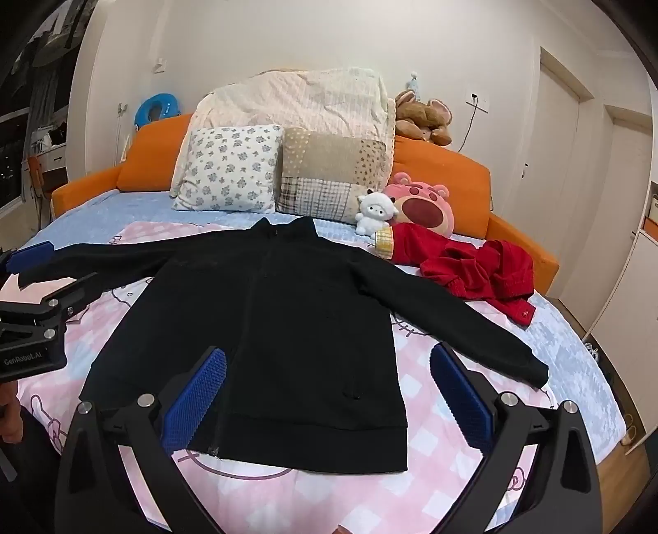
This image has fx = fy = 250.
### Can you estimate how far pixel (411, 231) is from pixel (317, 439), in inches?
23.7

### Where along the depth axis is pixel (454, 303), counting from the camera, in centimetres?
48.8

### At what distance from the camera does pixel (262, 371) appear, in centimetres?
31.9

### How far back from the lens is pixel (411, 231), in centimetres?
69.6

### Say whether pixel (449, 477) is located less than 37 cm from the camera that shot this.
yes

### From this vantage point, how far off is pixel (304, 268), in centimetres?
55.2

